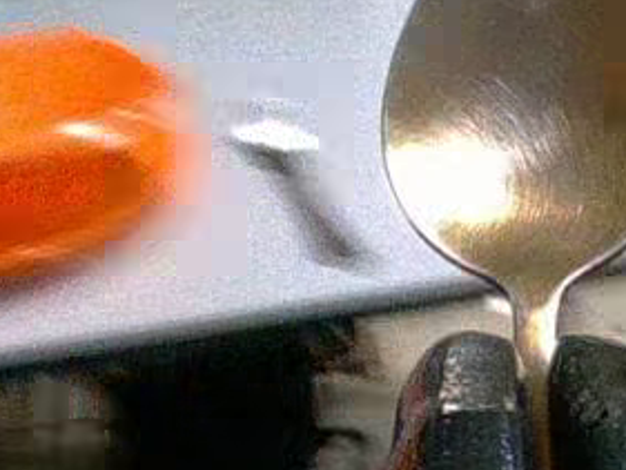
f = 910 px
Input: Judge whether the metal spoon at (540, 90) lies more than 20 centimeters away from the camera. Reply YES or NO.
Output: NO
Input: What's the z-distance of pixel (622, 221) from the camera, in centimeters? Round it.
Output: Roughly 11 centimeters from the viewpoint.
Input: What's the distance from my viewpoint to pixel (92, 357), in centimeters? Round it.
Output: Depth: 37 centimeters.
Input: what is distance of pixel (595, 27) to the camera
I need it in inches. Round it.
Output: 5 inches from the camera.
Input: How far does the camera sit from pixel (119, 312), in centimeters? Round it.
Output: 39 centimeters from the camera.
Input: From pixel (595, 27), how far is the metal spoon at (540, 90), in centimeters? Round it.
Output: I get 1 centimeter.
